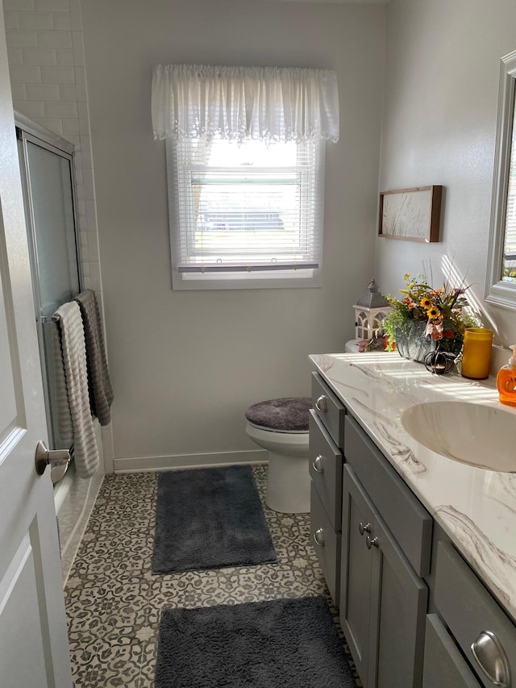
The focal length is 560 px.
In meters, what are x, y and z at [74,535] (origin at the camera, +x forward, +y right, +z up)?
(2.42, -0.80, -0.83)

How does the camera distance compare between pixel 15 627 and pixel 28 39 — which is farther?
pixel 28 39

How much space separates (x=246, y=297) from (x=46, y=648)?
2.11 m

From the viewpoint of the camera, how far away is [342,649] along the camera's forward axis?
1.84m

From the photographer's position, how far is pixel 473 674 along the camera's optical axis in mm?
907

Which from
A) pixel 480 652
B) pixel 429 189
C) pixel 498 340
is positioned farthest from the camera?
pixel 429 189

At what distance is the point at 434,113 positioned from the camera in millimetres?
2287

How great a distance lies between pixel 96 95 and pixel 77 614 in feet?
7.63

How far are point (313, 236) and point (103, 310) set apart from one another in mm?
1194

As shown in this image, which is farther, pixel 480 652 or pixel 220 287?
pixel 220 287

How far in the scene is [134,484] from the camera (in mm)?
3021

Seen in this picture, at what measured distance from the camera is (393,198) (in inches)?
108

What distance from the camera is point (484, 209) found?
1904 mm

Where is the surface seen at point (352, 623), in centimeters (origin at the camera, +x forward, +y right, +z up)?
(167, 28, -84)

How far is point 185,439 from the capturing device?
3176 mm

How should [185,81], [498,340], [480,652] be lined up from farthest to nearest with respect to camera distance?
[185,81], [498,340], [480,652]

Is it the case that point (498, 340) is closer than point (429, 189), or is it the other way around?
point (498, 340)

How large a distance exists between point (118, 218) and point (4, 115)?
185 centimetres

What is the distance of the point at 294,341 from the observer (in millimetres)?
3146

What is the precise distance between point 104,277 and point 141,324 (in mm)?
315

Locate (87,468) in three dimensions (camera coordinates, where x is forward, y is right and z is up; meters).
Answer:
(2.31, -0.71, -0.51)

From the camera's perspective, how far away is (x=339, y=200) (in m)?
3.01

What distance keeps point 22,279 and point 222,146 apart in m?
1.96
